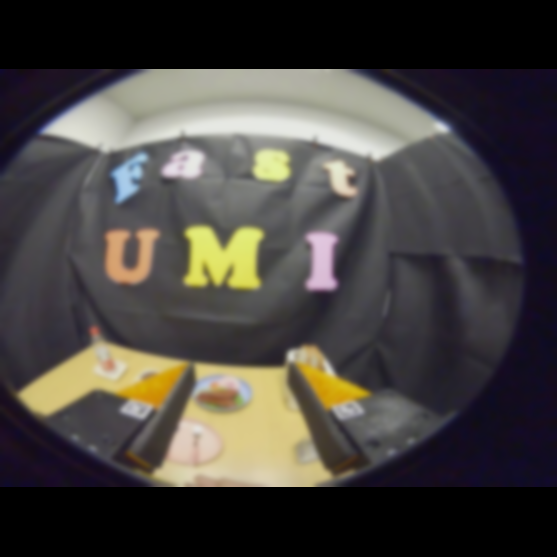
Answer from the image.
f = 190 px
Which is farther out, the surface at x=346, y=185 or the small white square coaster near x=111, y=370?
the surface at x=346, y=185

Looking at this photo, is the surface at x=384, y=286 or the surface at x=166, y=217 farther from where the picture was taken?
the surface at x=384, y=286

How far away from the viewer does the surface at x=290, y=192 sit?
85.9 centimeters

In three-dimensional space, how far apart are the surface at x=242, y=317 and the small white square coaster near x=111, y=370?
64.0 centimeters

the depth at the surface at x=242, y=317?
81.8 centimeters

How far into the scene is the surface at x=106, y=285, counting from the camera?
65.3 centimeters

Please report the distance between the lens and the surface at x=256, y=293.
83.2 centimeters

